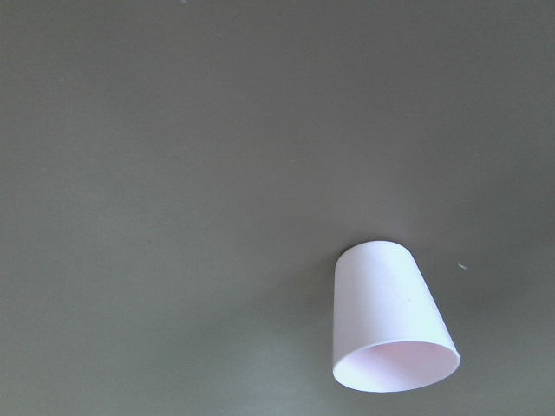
From the lens, the spot at 551,101 is about 213 mm away.
The spot at 468,72 is at a depth of 201 mm.
Measured from the camera, the spot at 278,399 sits behind the spot at 156,171 by 246 mm.
The camera is separated from the spot at 141,186 by 252 mm.
The spot at 254,301 appears at a camera distance of 341 mm.
From the spot at 156,171 to the spot at 141,186 it is 17 mm.
Relative to the camera, the spot at 250,26 sits at a depth of 185 mm.
